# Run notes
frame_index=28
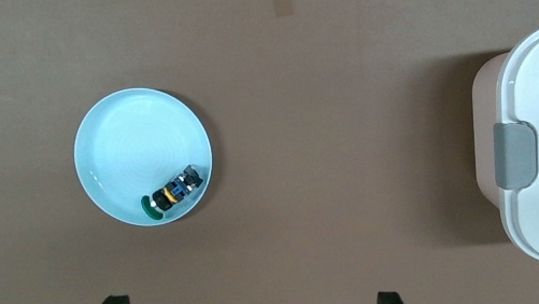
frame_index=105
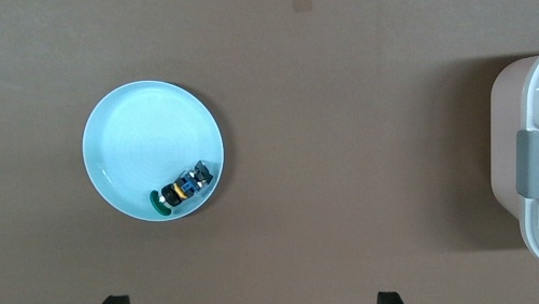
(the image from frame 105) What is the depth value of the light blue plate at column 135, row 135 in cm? 55.1
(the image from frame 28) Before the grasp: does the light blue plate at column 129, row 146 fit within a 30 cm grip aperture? yep
